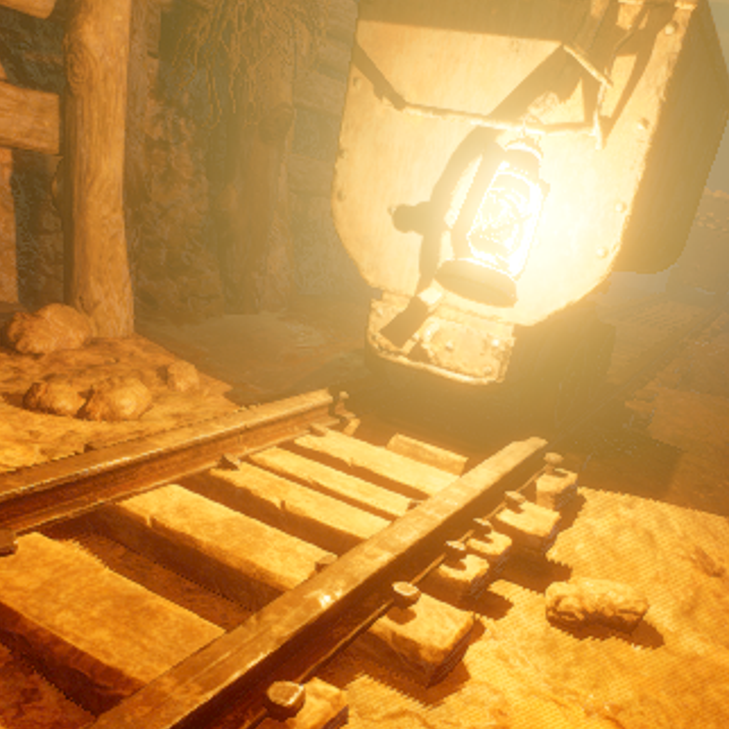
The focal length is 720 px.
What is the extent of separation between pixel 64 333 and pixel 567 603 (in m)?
2.58

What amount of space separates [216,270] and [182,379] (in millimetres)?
1514

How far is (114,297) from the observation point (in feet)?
12.2

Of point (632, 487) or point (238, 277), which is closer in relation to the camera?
point (632, 487)

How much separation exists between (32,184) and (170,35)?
116 centimetres

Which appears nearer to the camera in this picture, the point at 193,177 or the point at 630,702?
the point at 630,702

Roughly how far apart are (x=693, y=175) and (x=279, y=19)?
95.7 inches

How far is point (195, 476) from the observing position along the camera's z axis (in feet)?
6.69

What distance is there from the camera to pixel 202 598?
1.62 m

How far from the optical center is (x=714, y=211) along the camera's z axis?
33.2 ft

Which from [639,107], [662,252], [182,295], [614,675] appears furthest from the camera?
[182,295]

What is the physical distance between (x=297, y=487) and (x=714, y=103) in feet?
7.25

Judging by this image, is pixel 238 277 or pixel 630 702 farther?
pixel 238 277

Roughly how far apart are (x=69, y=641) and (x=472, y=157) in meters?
1.80

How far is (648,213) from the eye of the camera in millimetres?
2400

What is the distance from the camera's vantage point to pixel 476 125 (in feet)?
7.68

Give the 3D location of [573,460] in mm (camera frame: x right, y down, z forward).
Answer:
(815, 384, 2769)

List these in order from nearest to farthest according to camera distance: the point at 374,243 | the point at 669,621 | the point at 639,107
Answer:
the point at 669,621, the point at 639,107, the point at 374,243

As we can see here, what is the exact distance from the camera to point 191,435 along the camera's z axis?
201cm

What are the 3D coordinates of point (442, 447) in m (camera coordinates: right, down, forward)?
(0.28, 0.31, 2.60)

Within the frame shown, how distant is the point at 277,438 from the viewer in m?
2.34

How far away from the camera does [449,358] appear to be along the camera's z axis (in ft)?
7.96

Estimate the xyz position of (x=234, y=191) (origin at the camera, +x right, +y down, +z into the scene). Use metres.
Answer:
(-0.76, -0.98, 4.49)
